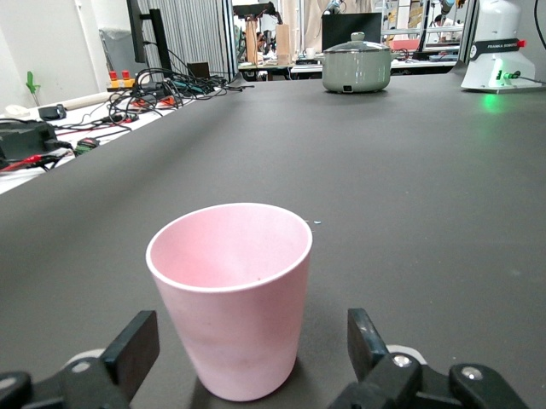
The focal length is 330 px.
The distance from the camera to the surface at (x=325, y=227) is 32.2cm.
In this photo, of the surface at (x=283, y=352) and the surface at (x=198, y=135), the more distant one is the surface at (x=198, y=135).
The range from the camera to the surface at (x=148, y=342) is 14.2cm.
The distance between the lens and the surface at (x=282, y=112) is 92.1cm.
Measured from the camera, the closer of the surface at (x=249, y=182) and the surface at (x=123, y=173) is the surface at (x=249, y=182).
